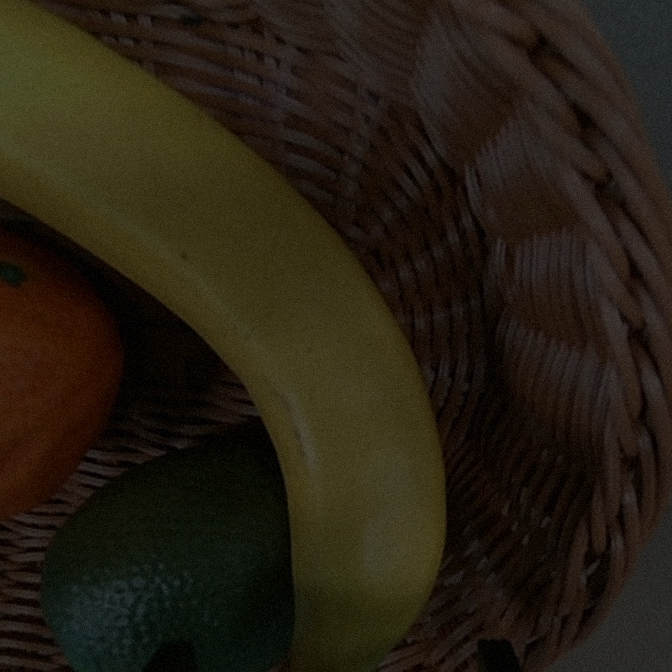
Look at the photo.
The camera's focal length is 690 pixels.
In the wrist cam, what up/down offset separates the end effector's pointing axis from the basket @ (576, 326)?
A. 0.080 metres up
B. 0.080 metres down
A
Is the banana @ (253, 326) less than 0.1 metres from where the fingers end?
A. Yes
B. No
A
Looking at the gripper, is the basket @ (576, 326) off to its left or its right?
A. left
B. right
B
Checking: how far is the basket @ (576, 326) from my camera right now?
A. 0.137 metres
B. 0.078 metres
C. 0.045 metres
A
